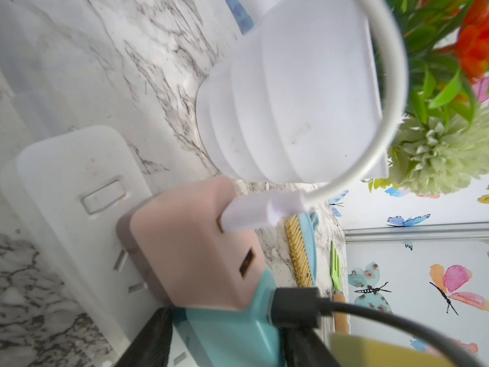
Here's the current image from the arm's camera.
Which would be closer to the fingertips, the teal charger near (237, 337) or the white power strip near (72, 183)?
1: the teal charger
2: the white power strip

1: the teal charger

